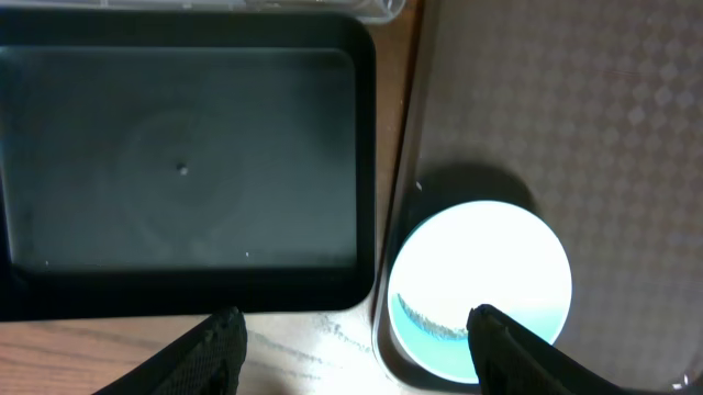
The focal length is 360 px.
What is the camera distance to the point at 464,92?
26.1cm

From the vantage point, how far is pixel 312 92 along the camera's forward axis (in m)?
0.254

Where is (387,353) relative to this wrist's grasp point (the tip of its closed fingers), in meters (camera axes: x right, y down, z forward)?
(0.026, 0.087, 0.180)

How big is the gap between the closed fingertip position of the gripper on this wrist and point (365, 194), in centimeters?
16.6

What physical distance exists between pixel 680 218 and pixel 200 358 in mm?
358

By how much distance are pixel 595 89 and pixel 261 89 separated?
248 millimetres

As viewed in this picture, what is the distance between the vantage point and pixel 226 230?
26.1cm

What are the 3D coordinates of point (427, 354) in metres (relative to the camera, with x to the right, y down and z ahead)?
(0.053, 0.114, 0.258)

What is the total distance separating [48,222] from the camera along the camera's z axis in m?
0.254

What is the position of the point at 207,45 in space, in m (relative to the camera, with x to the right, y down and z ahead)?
(-0.102, -0.106, 0.245)

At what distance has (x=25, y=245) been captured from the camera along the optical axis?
10.02 inches

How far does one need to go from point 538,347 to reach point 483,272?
20.7 cm

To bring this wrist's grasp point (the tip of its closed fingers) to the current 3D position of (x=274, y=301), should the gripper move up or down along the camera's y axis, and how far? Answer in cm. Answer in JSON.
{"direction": "down", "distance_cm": 3.9}

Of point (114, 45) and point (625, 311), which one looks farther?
point (625, 311)

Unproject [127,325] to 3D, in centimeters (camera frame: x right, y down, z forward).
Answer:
(-17.2, 9.7, 26.8)

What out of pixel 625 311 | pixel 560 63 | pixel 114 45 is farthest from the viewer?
pixel 625 311

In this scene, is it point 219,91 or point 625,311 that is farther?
point 625,311

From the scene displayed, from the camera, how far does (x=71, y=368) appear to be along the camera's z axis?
0.270 metres

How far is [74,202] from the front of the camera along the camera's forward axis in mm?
253

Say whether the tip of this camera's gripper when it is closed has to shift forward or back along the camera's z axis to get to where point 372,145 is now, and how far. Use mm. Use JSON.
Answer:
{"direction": "forward", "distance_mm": 141}

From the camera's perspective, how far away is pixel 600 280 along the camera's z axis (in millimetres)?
283

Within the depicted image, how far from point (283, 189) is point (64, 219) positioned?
0.159 meters

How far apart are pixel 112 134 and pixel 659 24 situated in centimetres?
40.7

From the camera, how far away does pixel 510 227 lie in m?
0.259

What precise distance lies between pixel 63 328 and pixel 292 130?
229 mm

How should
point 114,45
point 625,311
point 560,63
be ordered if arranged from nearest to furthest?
point 114,45
point 560,63
point 625,311

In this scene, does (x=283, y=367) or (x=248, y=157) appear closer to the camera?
(x=248, y=157)
